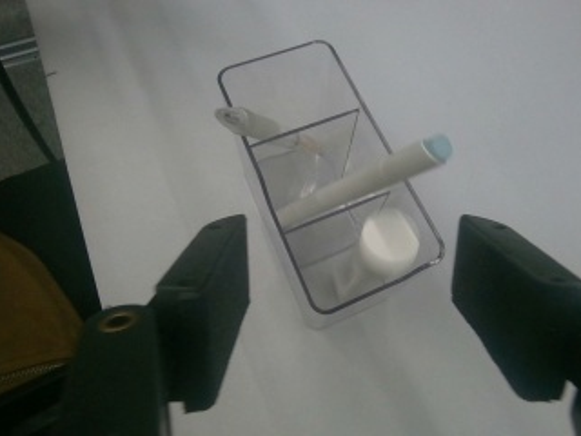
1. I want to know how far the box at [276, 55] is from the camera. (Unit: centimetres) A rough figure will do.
About 20cm from the camera.
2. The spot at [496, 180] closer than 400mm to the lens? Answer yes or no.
yes
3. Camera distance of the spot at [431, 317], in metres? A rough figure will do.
I'd estimate 0.25m.
